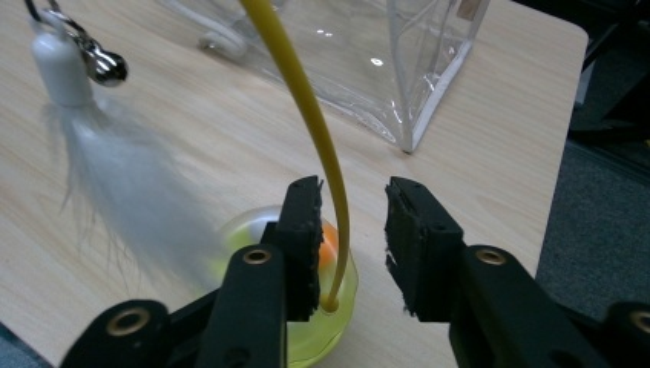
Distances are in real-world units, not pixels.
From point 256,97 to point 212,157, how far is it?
78 millimetres

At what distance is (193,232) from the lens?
238 millimetres

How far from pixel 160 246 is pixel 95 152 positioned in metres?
0.102

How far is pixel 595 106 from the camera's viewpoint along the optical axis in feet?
4.222

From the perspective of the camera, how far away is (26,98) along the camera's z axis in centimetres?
29.1

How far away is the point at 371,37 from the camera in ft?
1.255

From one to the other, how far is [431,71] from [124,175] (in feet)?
1.003

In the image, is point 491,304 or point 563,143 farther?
point 563,143

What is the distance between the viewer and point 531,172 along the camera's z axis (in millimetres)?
297

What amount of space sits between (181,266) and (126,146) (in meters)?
0.118

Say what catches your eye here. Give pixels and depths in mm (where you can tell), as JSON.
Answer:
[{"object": "tassel", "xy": [123, 184], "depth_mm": 252}, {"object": "strap", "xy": [307, 98]}, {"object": "metal clasp", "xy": [103, 65]}]

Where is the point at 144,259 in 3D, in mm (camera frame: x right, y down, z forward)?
(-122, 52, 225)

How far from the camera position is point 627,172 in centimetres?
112.0

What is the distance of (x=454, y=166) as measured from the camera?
292 mm

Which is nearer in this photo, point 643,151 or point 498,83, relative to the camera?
point 498,83

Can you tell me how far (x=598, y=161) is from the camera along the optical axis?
3.721ft

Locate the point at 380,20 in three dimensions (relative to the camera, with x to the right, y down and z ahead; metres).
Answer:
(0.069, -0.198, 0.403)

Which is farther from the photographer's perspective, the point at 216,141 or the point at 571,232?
the point at 571,232
